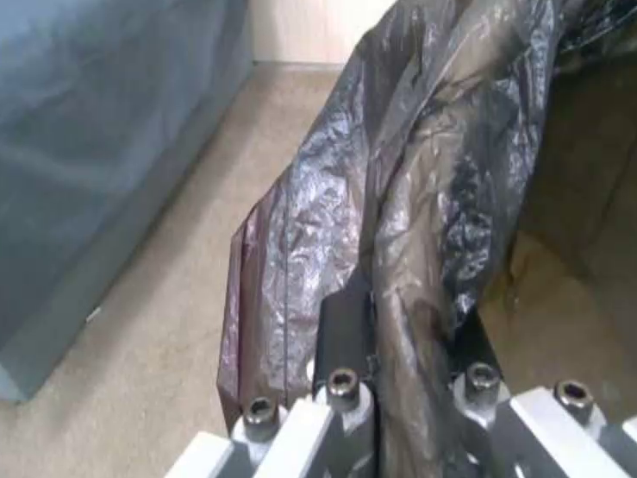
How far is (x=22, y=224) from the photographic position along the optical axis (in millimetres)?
440

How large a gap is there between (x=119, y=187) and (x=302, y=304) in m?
0.481

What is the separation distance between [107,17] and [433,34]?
0.515 meters

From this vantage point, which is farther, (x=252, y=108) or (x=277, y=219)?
(x=252, y=108)

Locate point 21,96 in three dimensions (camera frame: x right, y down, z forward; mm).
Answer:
(-288, -104, 439)

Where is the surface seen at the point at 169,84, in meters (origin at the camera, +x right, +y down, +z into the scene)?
(-0.222, -0.173, 0.661)

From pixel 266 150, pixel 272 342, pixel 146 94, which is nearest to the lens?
pixel 272 342

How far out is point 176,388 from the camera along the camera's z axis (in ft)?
1.690

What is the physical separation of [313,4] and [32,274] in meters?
0.741

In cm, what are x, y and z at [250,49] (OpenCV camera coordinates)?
(-16.0, -33.7, 104.3)

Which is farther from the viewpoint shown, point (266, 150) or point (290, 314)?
point (266, 150)

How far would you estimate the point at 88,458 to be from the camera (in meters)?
0.469

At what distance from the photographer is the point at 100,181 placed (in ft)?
1.742

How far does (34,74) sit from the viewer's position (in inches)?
17.89

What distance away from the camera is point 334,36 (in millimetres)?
1020

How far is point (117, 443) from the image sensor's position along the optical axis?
0.477 m

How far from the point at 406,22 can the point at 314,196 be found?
60mm

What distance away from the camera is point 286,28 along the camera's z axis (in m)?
1.033

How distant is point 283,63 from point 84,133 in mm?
647

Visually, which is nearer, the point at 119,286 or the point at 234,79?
the point at 119,286

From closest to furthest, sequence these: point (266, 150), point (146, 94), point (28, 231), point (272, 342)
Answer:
point (272, 342) < point (28, 231) < point (146, 94) < point (266, 150)

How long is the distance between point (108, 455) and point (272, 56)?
81.1 cm

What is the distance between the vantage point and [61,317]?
54.2 cm
